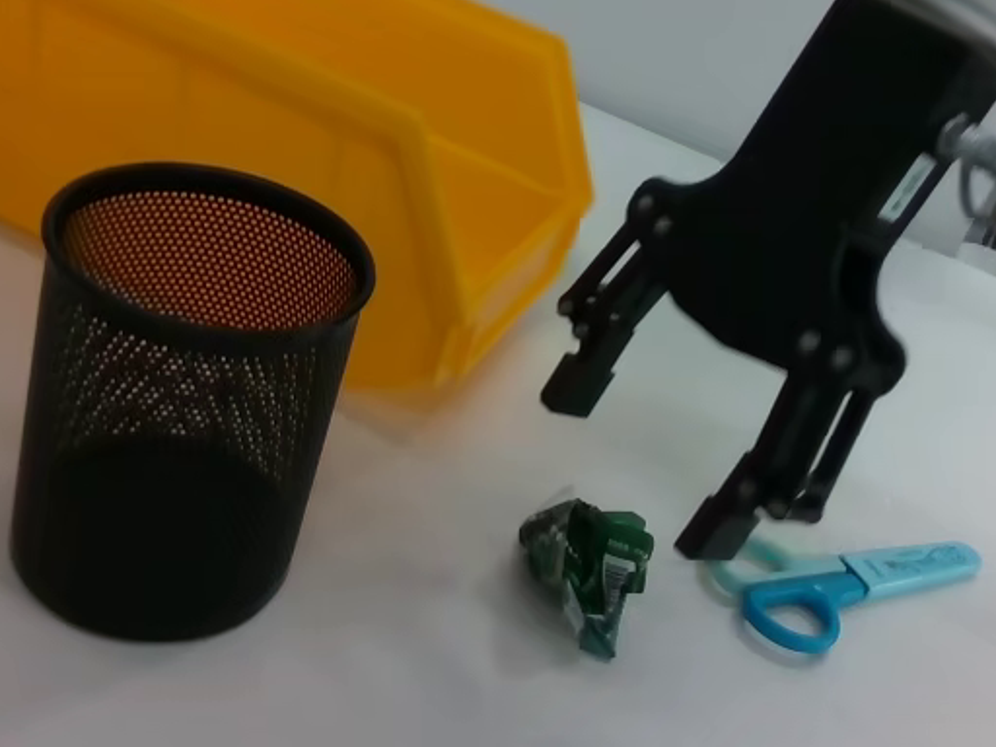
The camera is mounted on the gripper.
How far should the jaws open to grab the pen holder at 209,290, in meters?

0.075 meters

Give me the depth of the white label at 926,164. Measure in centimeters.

29.2 centimeters

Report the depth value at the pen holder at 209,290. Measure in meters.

0.348 meters

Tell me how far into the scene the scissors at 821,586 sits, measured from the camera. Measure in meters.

0.411 meters

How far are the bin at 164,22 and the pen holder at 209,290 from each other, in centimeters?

10.1 centimeters

